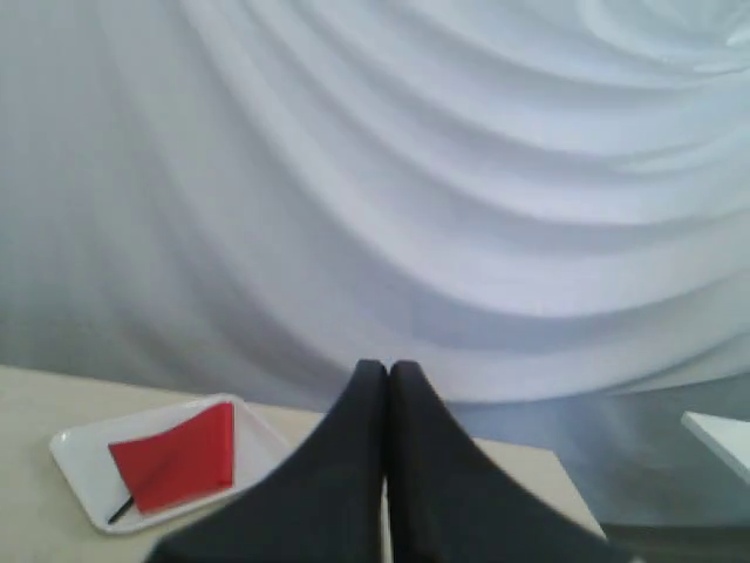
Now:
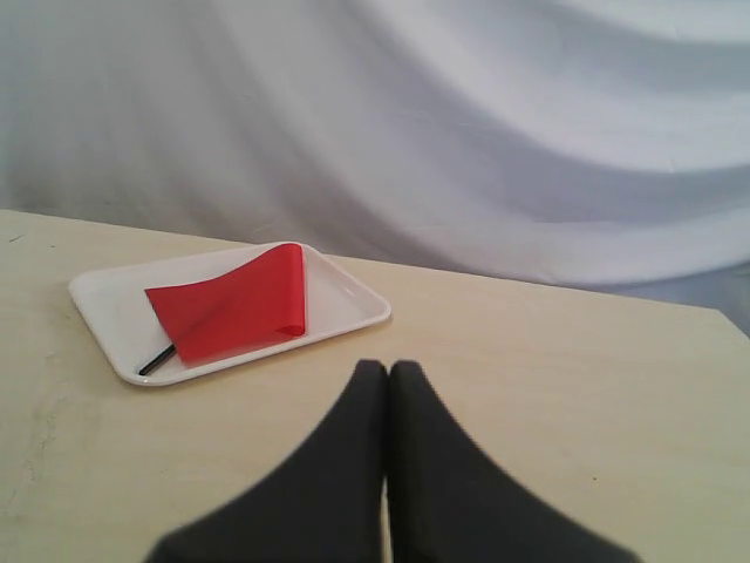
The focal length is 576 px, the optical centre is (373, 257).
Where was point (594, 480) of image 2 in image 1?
out of view
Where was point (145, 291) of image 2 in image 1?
[109, 446]
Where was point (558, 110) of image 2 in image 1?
[452, 263]
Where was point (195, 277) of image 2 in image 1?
[147, 431]
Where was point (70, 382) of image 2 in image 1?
[57, 531]
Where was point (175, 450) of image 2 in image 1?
out of view
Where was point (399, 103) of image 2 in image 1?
[323, 251]
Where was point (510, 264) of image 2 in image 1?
hidden
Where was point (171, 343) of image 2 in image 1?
[130, 494]
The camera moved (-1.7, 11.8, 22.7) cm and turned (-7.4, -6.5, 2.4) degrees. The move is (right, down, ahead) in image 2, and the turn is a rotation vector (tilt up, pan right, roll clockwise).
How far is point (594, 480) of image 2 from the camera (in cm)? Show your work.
Same point in image 1: out of view, so can't triangulate
Depth ≈ 41.8 cm
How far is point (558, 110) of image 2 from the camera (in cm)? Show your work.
Same point in image 1: (452, 263)
Lens distortion: small
Corrected for the turn = (452, 263) rotated by (7.4, 6.5, -2.4) degrees = (519, 183)
Parallax in y = 183 - 110 = 73 px
Pixels from centre = 183 - 257 = -74 px
Depth = (focal length · move down - pixels from centre · move ahead) / parallax = (576 · 11.8 - (-74) · 22.7) / 73 = (6796.8 - (-1679.8)) / 73 = 8476.6 / 73 = 116.1 cm
